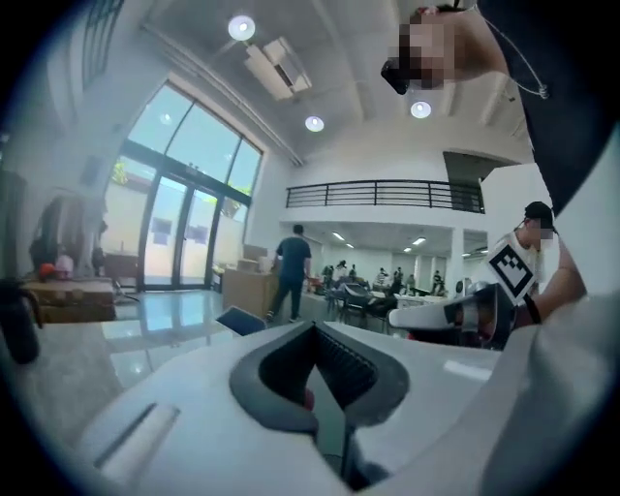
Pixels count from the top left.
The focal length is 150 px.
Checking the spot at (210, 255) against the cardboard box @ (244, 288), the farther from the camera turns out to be the spot at (210, 255).
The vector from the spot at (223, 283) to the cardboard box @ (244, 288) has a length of 0.38 m.
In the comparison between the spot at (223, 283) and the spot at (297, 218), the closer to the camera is the spot at (223, 283).
